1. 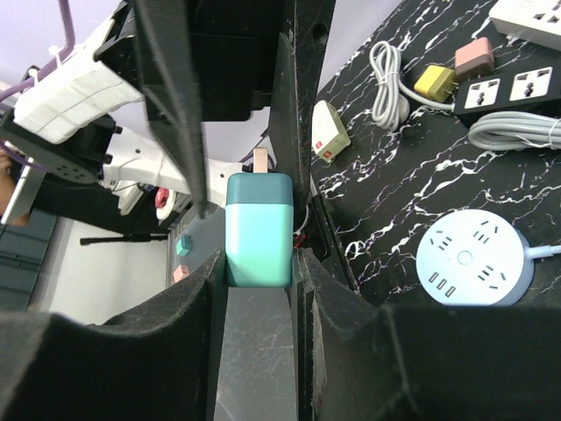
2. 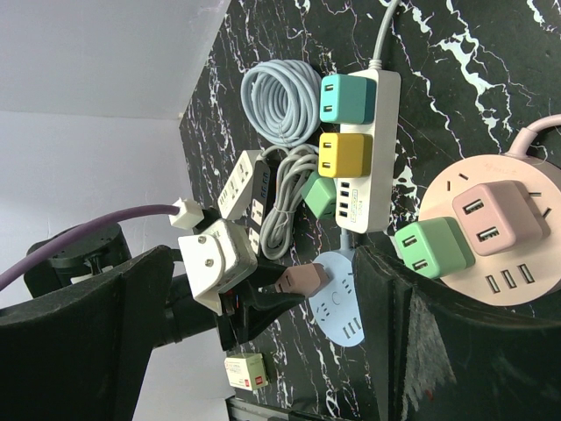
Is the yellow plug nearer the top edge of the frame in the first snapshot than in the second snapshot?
yes
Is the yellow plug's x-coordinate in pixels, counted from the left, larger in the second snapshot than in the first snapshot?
no
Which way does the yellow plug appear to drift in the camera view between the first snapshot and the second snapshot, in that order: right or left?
left
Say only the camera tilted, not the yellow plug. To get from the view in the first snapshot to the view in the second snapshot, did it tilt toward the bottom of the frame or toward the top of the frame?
toward the top of the frame
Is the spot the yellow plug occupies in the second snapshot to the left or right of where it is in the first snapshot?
left
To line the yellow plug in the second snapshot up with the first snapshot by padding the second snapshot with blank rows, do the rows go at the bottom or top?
bottom
